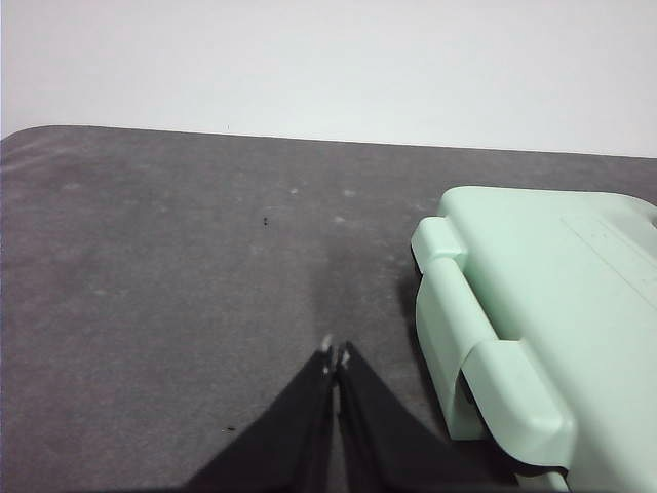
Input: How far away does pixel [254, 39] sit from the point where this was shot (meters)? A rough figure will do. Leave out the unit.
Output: 0.63
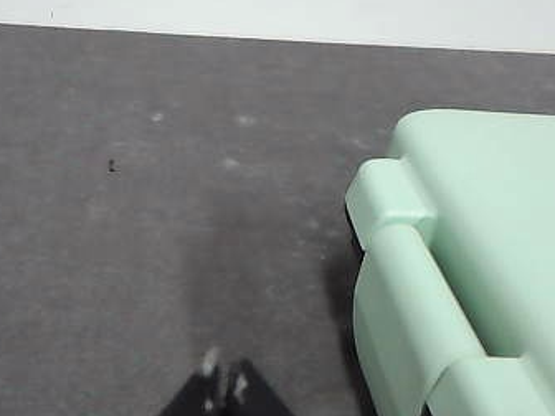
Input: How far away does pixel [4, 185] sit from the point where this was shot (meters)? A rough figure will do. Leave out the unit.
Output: 0.42
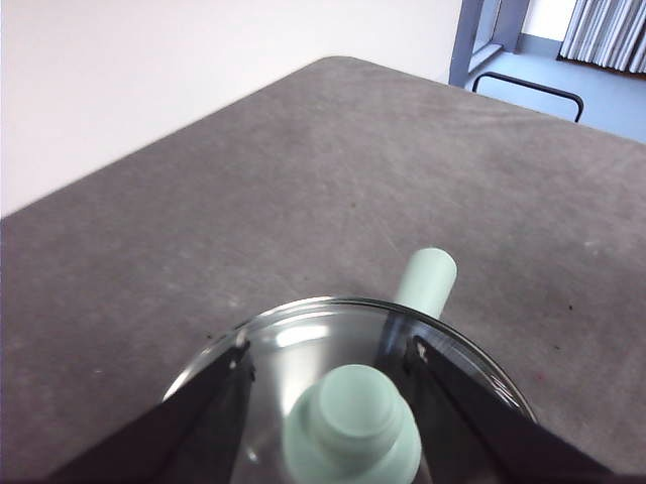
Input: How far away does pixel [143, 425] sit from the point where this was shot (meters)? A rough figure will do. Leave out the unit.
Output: 0.08
